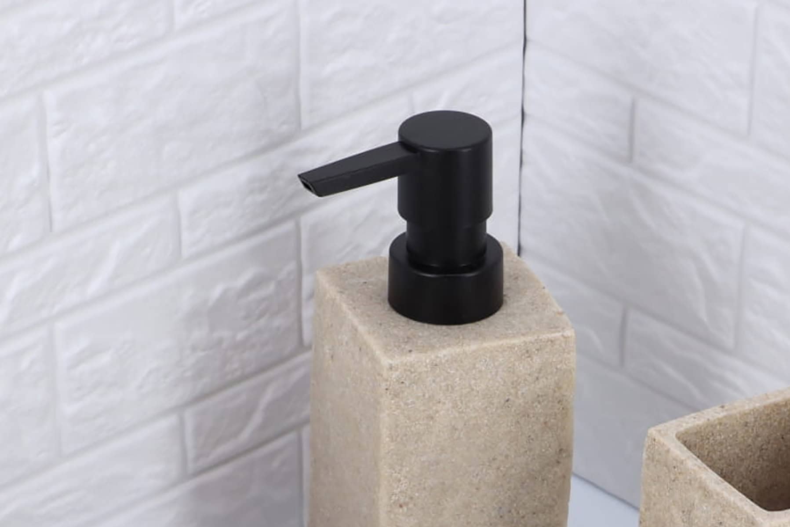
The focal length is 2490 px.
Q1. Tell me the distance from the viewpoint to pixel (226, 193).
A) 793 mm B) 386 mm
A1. A)

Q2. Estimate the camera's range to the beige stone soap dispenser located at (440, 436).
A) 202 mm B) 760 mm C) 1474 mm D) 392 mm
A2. B)

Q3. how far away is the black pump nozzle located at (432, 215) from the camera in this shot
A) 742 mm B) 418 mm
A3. A)

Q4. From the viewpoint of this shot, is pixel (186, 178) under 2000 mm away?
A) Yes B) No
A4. A)

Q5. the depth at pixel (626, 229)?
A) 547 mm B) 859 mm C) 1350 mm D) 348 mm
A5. B)

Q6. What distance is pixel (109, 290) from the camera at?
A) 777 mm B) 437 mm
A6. A)

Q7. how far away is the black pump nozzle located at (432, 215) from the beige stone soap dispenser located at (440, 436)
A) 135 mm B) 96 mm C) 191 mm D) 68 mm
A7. D)

